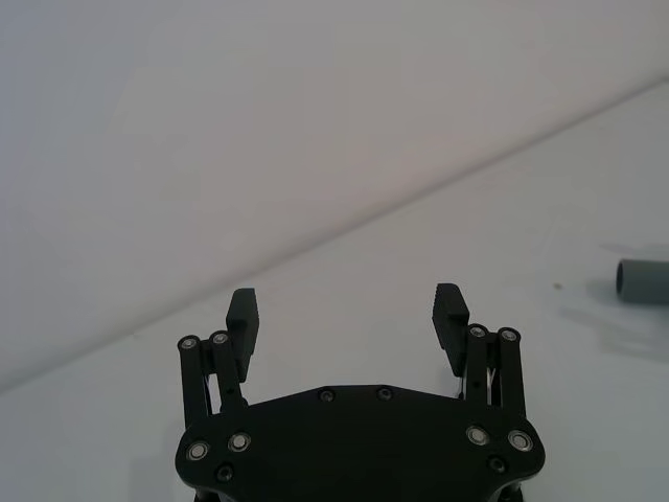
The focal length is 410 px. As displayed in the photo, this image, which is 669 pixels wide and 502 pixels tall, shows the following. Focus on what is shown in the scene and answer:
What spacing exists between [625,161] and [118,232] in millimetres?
505

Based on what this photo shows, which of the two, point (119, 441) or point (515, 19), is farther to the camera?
point (515, 19)

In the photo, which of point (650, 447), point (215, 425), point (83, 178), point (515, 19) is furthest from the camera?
point (515, 19)

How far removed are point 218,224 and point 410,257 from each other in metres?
0.166

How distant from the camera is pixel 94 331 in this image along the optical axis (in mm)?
337

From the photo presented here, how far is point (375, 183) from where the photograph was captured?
419 mm

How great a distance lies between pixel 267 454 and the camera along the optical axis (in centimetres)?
9.6

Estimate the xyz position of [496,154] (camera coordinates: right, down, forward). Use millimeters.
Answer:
(188, -114, 475)

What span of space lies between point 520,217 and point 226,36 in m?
0.288

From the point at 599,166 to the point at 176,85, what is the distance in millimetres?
423

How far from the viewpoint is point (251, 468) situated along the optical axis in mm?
93

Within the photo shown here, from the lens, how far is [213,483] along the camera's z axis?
9.1 cm

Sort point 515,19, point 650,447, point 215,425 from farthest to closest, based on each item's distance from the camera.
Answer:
1. point 515,19
2. point 650,447
3. point 215,425

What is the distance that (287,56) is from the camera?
1.030 ft

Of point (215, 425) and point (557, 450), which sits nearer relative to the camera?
point (215, 425)

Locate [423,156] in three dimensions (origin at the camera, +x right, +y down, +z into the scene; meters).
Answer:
(0.096, -0.102, 0.436)

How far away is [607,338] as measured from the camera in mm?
259

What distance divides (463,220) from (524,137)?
0.625 ft

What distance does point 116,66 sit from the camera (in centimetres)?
26.3

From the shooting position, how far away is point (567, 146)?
0.481 meters

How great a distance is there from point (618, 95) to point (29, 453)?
750 mm

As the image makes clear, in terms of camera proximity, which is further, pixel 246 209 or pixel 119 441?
pixel 246 209

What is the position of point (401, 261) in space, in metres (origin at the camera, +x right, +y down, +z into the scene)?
(0.058, 0.008, 0.349)
